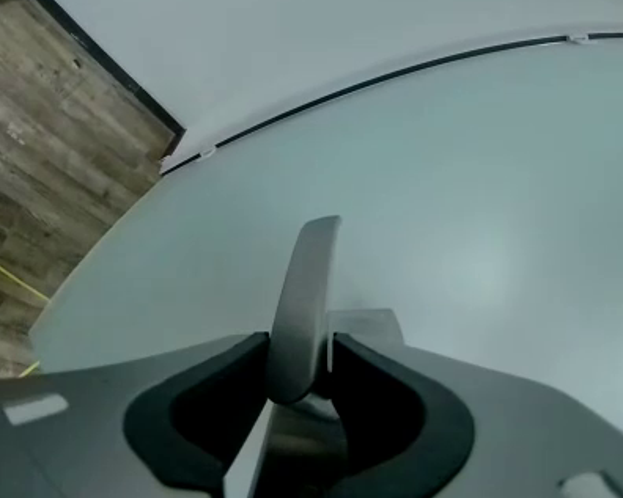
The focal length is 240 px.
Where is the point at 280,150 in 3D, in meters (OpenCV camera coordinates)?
(-0.087, -0.280, 0.630)

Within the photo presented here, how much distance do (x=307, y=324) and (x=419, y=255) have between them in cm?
31.1

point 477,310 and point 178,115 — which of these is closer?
point 477,310

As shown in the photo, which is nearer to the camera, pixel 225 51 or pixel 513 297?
pixel 513 297

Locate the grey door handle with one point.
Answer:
(305, 283)

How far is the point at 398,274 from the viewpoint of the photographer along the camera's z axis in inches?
14.18

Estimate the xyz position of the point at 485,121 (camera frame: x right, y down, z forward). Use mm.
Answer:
(364, -254, 387)

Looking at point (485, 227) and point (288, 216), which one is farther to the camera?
point (288, 216)

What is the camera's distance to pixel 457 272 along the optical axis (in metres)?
0.32

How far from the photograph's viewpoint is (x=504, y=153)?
13.68 inches

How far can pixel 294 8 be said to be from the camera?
504 mm

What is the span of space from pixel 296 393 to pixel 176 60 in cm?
105.7

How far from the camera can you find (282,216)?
52.5 cm

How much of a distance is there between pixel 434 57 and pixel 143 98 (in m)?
1.15

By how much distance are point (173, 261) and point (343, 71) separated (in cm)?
77.5

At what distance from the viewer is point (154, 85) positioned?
2.401 ft

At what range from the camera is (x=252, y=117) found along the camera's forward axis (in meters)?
0.74

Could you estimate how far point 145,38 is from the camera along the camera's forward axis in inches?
21.68
